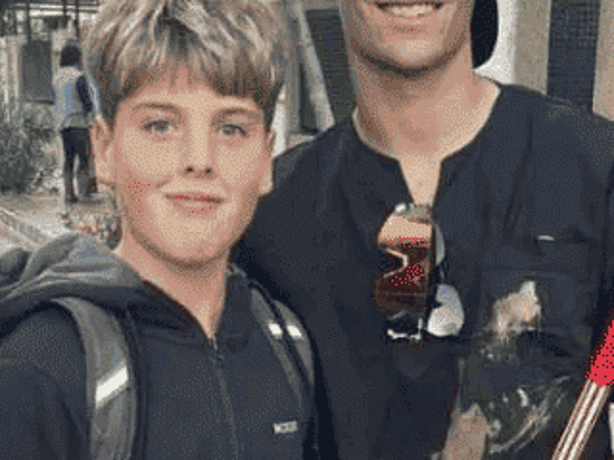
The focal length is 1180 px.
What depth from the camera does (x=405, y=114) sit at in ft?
6.03

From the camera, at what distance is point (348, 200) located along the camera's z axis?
72.5 inches

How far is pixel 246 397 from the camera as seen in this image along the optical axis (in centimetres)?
166

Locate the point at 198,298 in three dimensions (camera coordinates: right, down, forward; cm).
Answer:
(-16, 10, 170)

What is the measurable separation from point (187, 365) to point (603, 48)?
24.0ft

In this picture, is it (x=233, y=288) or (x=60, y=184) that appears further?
(x=60, y=184)

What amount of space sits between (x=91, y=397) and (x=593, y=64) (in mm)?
7795

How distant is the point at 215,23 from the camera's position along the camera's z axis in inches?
65.4

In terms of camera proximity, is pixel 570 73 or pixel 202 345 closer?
pixel 202 345

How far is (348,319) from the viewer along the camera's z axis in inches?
69.9

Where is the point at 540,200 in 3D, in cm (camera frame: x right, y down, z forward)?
(35, -4, 177)

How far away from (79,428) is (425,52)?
76 cm

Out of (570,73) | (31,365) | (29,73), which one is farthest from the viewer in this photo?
(29,73)

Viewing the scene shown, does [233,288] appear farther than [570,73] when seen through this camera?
No

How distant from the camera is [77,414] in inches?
59.0

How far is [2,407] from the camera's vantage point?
1457mm

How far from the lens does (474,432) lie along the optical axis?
1.74 m

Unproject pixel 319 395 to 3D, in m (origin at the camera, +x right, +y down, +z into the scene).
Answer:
(0.02, 0.25, 1.76)

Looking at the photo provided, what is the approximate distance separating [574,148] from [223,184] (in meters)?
0.54

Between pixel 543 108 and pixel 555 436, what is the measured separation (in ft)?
1.66

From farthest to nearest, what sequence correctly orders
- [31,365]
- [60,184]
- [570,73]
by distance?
[60,184] → [570,73] → [31,365]

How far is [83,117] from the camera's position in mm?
15217

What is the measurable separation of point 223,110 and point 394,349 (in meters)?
0.43
